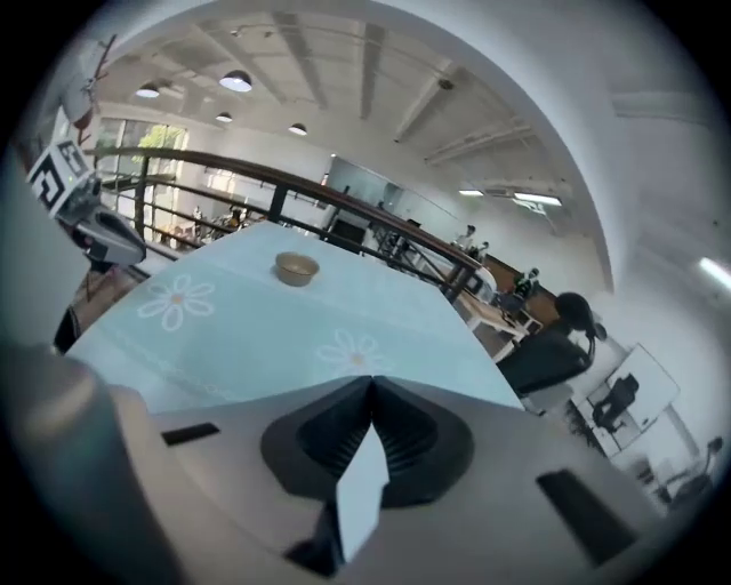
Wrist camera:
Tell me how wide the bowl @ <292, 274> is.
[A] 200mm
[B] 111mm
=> [B] 111mm
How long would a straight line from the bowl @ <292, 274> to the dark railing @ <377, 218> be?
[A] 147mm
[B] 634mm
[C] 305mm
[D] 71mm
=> [B] 634mm
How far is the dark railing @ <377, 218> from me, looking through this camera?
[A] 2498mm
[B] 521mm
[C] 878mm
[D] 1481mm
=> [C] 878mm
